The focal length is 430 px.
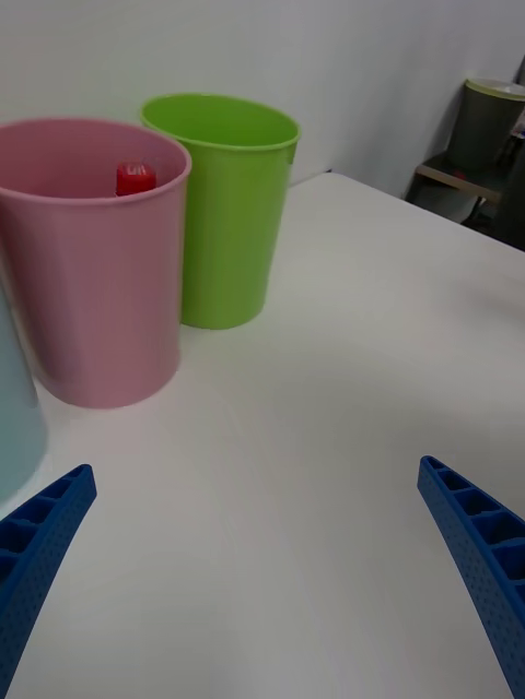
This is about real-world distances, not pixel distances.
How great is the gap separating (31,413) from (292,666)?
270mm

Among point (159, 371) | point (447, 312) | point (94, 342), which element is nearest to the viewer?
point (94, 342)

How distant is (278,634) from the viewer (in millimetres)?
294

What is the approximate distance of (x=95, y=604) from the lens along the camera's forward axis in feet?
0.987

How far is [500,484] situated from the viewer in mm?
402

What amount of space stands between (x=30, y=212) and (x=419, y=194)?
150.4 centimetres

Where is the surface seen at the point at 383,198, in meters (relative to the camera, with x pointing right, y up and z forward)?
(0.256, 0.322, 0.898)

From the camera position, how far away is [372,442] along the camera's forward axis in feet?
1.407

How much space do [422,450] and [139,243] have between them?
0.325 metres

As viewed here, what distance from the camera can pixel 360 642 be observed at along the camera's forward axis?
0.293 meters

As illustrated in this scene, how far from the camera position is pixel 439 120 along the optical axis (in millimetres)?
1353

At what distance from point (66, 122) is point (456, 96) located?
1.407 m

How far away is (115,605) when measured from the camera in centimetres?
30.1

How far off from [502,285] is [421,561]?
51.1 centimetres

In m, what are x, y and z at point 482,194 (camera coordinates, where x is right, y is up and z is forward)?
(0.705, 0.499, 1.356)

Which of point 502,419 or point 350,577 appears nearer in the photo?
point 350,577

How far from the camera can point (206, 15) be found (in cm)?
52.5

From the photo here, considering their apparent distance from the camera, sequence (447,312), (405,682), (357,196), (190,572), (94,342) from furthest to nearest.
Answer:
(357,196), (447,312), (94,342), (190,572), (405,682)

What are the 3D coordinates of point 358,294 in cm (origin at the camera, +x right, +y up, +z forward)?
(14.3, 8.5, 63.2)

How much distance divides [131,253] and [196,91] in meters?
0.374

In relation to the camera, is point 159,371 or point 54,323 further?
point 159,371

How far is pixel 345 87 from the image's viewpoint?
843 mm

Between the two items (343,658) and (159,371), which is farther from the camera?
(159,371)
